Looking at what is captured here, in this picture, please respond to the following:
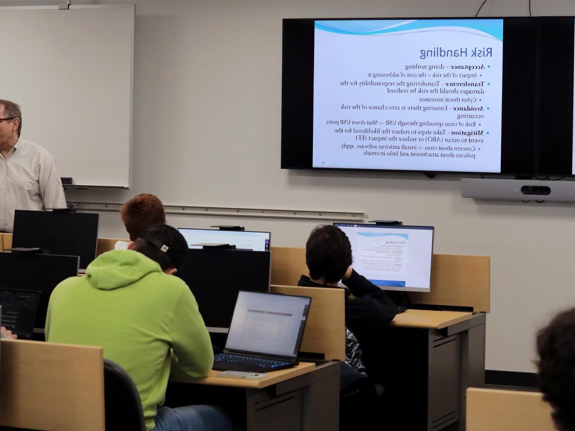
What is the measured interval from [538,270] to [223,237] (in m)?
2.30

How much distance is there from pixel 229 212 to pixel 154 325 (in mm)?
3637

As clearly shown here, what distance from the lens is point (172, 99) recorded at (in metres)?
6.41

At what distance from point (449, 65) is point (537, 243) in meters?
1.23

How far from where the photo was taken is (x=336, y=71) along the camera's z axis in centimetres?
597

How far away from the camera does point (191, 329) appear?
9.14 ft

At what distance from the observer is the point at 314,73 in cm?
601

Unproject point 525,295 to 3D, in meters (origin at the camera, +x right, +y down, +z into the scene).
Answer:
(1.49, 0.50, 5.81)

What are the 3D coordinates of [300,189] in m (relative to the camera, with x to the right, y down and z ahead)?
(0.09, -0.17, 6.19)

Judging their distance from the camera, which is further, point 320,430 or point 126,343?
point 320,430

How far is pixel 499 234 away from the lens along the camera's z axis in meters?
5.80

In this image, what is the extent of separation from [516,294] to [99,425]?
396 centimetres

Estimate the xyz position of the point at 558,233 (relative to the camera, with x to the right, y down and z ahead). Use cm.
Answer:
(166, 11, 569)

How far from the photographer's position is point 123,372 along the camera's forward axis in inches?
98.3

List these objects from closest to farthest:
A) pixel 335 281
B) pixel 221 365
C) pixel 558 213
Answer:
pixel 221 365 < pixel 335 281 < pixel 558 213

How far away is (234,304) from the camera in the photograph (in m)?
3.72

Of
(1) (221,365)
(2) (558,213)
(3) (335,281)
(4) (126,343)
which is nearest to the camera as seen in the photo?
(4) (126,343)

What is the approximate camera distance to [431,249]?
455 cm

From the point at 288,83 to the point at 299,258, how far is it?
2059mm

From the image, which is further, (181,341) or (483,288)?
(483,288)

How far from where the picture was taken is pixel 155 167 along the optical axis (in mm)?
6478

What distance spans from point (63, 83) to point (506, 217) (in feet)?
10.2

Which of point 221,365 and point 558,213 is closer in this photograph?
point 221,365
